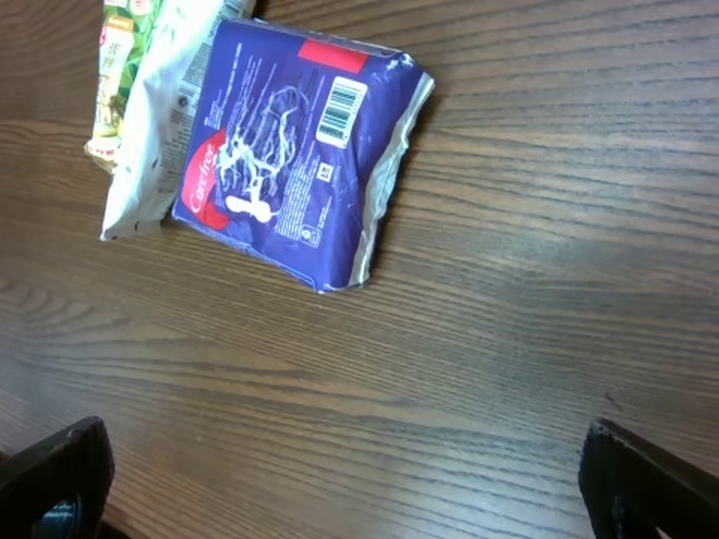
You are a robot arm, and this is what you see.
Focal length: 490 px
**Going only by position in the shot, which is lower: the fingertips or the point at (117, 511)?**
The point at (117, 511).

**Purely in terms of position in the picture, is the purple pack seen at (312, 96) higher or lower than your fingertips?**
Higher.

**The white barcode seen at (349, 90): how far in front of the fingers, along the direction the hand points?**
18.4 centimeters.

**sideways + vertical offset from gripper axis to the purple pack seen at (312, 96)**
1.7 centimeters to the left, 4.7 centimeters up.

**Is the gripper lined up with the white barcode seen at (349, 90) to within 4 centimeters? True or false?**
False.

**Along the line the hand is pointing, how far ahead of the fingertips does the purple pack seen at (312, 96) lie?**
19.0 centimeters.

